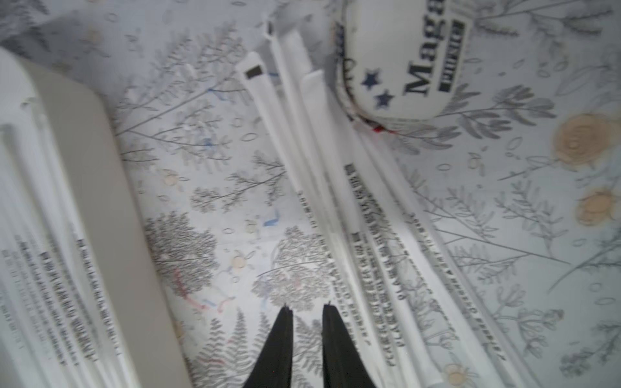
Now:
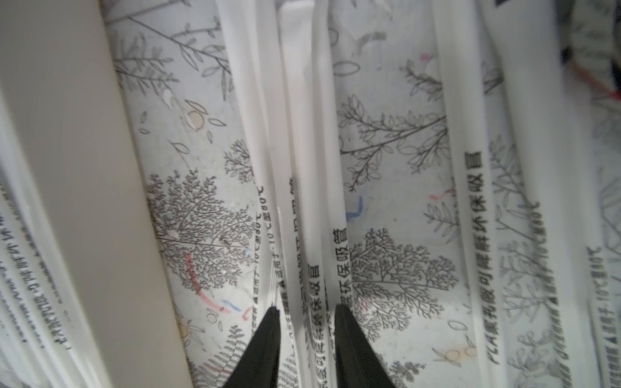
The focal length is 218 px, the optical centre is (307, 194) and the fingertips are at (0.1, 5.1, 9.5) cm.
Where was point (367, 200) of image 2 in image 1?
[281, 210]
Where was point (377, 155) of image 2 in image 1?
[279, 181]
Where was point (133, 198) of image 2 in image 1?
[135, 234]
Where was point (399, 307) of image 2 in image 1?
[319, 279]
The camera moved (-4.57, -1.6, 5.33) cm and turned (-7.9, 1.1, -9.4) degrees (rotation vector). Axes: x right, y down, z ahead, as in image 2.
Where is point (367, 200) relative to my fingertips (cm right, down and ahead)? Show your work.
Match in image 1: (281, 210)
Lens distortion: small
Corrected for the turn = (281, 210) rotated by (7.9, -1.1, 9.4) degrees = (277, 175)
Parallax in x = 277 - 367 = -90 px
Pixels from centre = 277 - 307 = -30 px
Depth = (focal length × move right - pixels from centre × move ahead) / parallax = (218 × (-4.57) - (-30) × 5.33) / (-90) = (-996.26 - (-159.9)) / (-90) = -836.36 / (-90) = 9.3 cm
Right of the camera = (x - centre x) × depth / focal length = (367 - 307) × 9.3 / 218 = 2.6 cm
Down from the camera = (y - centre y) × depth / focal length = (200 - 194) × 9.3 / 218 = 0.3 cm
Offset = (right, down, depth) - fingertips = (2.6, 0.3, 9.3) - (0.1, 5.1, 9.5) = (2.5, -4.8, -0.2) cm
Would closing now pinch that exact spot? no
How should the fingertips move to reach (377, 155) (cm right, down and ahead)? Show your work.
Match in image 1: (279, 181)
Lens distortion: small
Corrected for the turn = (279, 181) rotated by (7.9, -1.1, 9.4) degrees = (279, 146)
Parallax in x = 279 - 377 = -98 px
Pixels from centre = 279 - 307 = -28 px
Depth = (focal length × move right - pixels from centre × move ahead) / parallax = (218 × (-4.57) - (-28) × 5.33) / (-98) = (-996.26 - (-149.24)) / (-98) = -847.02 / (-98) = 8.6 cm
Right of the camera = (x - centre x) × depth / focal length = (377 - 307) × 8.6 / 218 = 2.8 cm
Down from the camera = (y - centre y) × depth / focal length = (155 - 194) × 8.6 / 218 = -1.5 cm
Offset = (right, down, depth) - fingertips = (2.8, -1.5, 8.6) - (0.1, 5.1, 9.5) = (2.7, -6.6, -0.9) cm
Would closing now pinch that exact spot? no
